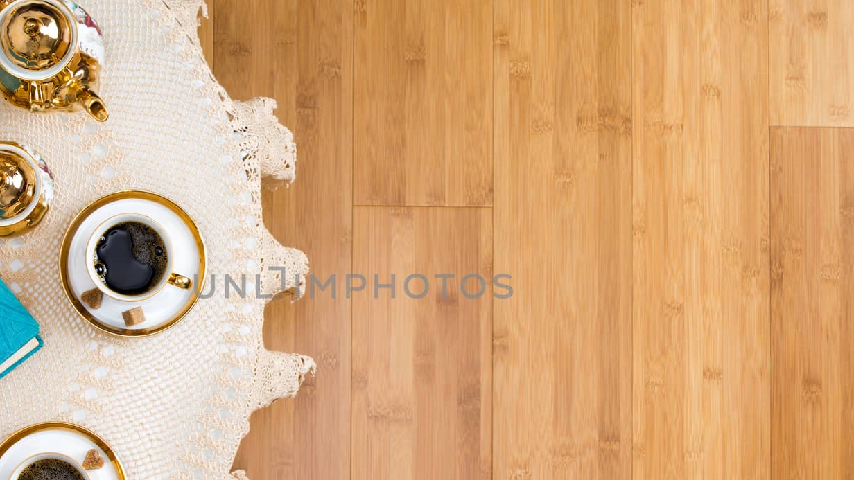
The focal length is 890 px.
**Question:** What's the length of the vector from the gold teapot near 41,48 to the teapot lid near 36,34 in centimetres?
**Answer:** 1.1 centimeters

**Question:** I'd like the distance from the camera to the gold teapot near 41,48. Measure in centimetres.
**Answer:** 69.2 centimeters

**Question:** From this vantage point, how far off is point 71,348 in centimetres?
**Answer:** 77.2 centimeters

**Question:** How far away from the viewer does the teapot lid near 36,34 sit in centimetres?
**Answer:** 68.9 centimeters

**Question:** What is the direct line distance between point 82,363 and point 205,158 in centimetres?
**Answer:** 20.9 centimeters

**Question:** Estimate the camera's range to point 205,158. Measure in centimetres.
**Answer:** 79.5 centimeters

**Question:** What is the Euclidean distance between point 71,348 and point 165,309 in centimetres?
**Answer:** 9.3 centimeters

